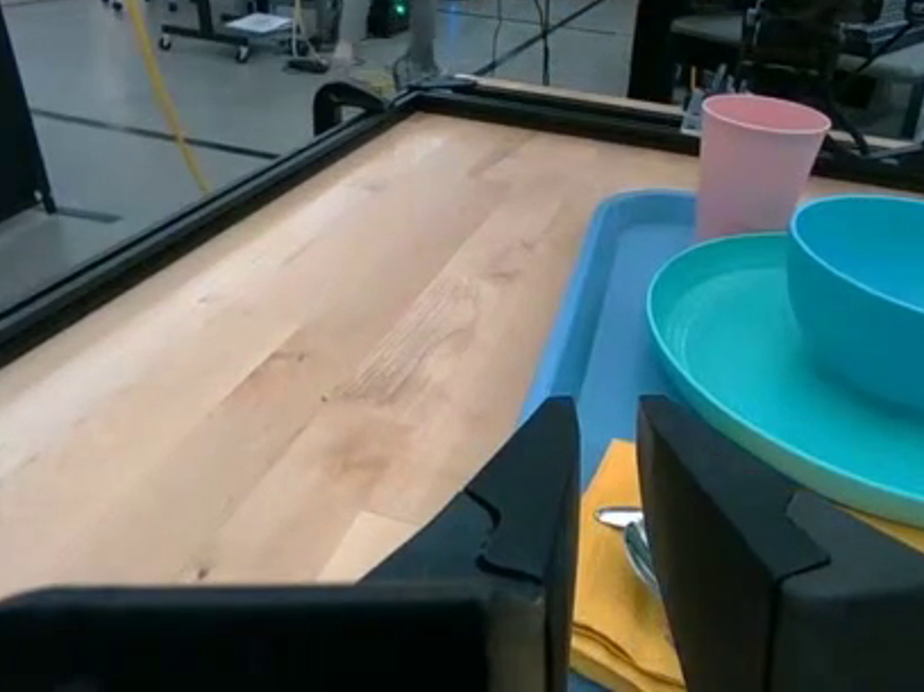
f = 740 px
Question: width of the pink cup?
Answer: 7 cm

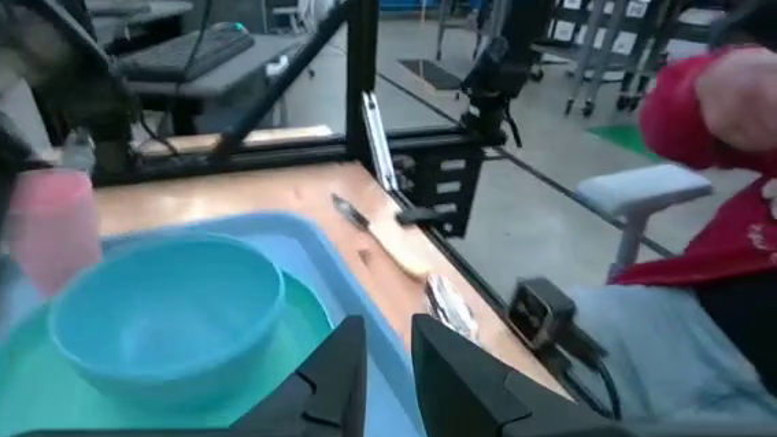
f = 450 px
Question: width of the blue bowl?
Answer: 14 cm

